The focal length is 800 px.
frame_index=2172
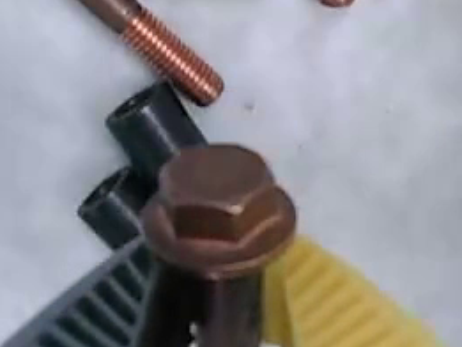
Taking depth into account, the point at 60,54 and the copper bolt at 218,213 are 106 millimetres apart.
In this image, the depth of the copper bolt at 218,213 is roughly 109 millimetres.
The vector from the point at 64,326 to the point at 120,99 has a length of 105 millimetres.
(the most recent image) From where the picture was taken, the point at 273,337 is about 121 millimetres away.
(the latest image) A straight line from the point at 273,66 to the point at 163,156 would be 35 millimetres long.
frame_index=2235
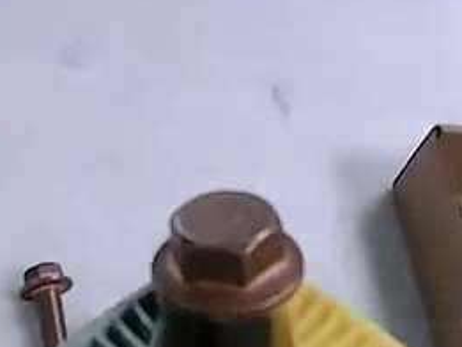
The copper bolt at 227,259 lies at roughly 108 millimetres from the camera.
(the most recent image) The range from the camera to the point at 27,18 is 395 millimetres.
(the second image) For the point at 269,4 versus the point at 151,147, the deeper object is the point at 269,4.
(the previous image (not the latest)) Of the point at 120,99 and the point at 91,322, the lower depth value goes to the point at 91,322.
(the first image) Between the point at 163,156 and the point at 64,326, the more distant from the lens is the point at 163,156.
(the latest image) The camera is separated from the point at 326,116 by 419 millimetres.
